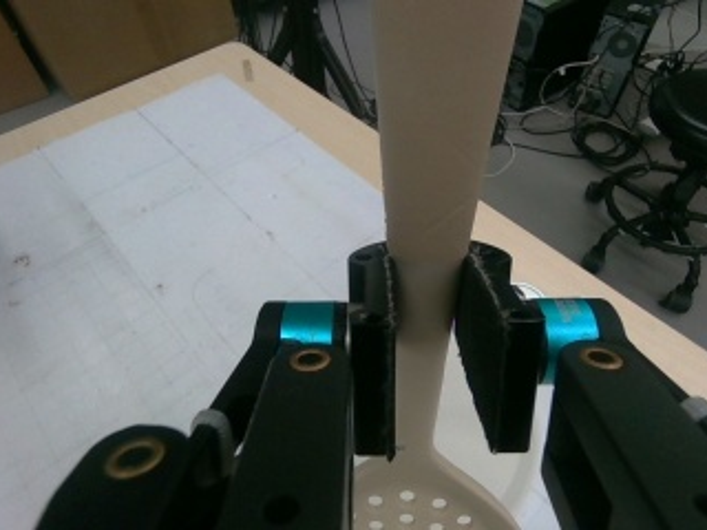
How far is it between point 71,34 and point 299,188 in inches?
63.09

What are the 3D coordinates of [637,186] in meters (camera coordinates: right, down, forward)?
(0.815, -0.225, 1.335)

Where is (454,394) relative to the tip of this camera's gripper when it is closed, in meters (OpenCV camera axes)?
(0.067, 0.095, 0.268)

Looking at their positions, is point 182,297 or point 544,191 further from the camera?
point 544,191

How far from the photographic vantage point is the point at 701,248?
117.1cm

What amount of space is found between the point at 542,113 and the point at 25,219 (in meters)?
1.701

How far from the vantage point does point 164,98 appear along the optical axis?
0.669 m

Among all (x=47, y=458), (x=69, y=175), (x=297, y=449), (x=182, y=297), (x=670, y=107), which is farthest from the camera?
(x=670, y=107)

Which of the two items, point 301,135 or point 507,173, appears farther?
point 507,173

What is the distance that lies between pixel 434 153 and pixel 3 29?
81.65 inches

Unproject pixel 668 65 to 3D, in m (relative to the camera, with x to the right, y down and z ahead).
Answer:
(1.183, -0.752, 1.740)

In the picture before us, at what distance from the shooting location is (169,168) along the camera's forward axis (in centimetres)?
57.7

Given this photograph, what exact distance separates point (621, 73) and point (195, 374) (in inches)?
65.58

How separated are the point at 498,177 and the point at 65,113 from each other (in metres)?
1.240

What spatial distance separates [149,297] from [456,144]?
0.444 m

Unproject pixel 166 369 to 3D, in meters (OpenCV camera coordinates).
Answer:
(-0.159, 0.090, 0.416)

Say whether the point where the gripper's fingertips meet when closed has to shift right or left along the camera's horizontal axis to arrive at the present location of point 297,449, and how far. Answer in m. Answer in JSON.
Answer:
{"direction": "left", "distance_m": 0.020}

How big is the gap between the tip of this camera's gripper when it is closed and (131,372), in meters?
0.375

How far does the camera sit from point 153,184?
1.843 feet

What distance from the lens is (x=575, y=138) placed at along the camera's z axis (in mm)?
1616

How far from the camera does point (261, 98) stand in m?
0.686

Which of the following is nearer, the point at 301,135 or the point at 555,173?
the point at 301,135

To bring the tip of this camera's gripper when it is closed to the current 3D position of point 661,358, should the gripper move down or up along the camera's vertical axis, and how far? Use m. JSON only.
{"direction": "down", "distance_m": 0.071}

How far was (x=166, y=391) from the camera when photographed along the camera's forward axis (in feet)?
1.320

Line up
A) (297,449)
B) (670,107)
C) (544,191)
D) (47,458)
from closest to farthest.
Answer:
1. (297,449)
2. (47,458)
3. (670,107)
4. (544,191)

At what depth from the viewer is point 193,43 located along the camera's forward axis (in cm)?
194.6

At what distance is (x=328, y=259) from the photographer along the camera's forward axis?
0.482m
